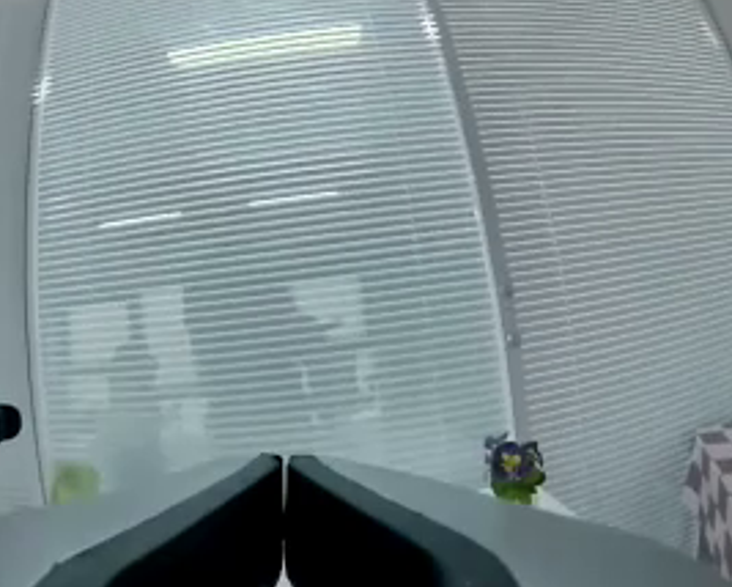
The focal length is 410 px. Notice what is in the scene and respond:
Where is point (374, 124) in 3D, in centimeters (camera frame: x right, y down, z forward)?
(2.4, -35.4, 83.3)

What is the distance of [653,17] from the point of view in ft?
3.038

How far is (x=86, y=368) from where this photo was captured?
0.751 meters

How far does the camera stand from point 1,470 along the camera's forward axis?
2.344ft

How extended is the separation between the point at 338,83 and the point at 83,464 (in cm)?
99.6

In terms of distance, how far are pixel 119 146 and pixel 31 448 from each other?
2.336 feet

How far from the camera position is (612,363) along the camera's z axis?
0.873 meters

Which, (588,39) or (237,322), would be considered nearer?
(237,322)

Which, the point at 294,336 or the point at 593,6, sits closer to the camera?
the point at 294,336

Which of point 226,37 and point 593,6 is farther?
point 593,6

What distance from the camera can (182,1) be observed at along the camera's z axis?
0.795m

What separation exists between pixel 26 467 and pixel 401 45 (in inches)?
50.81

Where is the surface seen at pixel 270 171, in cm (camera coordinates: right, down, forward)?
(-19.4, -25.0, 80.6)

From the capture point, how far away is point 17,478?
2.357 feet

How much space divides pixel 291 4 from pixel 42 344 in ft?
3.189

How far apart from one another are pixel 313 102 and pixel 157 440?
781mm

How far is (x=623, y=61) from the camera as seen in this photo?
35.71 inches

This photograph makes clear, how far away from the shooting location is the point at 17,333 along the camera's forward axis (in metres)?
0.733

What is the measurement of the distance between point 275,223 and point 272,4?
54.2 cm

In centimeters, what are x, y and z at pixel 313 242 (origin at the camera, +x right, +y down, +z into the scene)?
(-10.2, -10.0, 81.2)

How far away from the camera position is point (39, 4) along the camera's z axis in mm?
750
